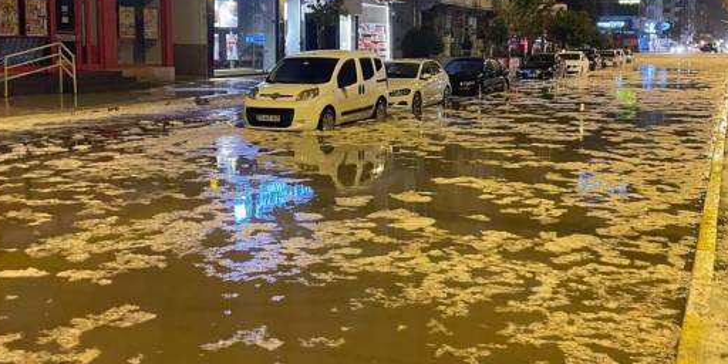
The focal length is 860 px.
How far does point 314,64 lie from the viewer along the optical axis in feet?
63.6

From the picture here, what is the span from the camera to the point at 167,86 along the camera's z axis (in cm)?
3200

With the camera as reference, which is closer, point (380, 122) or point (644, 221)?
point (644, 221)

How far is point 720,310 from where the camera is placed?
20.4ft

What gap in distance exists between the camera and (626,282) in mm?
7273

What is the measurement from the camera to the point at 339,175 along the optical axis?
42.0 ft

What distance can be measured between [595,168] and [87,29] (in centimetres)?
2200

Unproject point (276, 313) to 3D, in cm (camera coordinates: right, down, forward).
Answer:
(-65, 97, 639)

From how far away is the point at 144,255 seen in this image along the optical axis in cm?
805

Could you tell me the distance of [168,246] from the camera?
8376 millimetres

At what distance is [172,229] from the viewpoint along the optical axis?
9120 mm

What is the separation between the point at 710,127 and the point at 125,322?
18303 mm

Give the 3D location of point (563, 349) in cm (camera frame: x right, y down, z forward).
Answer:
(133, 111, 570)

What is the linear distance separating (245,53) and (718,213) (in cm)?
3423

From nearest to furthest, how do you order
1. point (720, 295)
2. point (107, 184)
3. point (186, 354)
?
point (186, 354)
point (720, 295)
point (107, 184)

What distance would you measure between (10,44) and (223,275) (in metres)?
23.0

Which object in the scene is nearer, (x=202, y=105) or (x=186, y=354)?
(x=186, y=354)

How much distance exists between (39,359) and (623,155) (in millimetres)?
12171

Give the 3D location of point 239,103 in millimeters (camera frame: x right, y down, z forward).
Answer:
(-3879, -2467, 26824)

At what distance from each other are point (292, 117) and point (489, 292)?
463 inches

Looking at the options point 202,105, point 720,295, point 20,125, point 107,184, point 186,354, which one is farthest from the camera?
point 202,105

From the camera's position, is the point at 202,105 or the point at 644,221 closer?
the point at 644,221

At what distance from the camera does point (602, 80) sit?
155 ft
